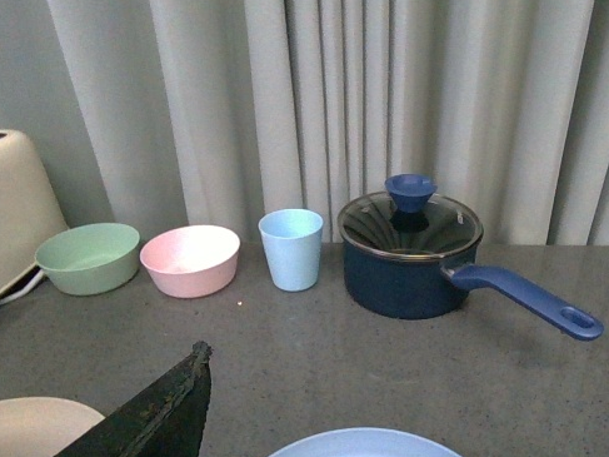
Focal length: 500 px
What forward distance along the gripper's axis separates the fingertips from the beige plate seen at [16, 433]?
19.9 cm
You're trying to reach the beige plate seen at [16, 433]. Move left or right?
left
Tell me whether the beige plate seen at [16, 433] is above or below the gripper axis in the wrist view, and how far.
down 25.9 cm
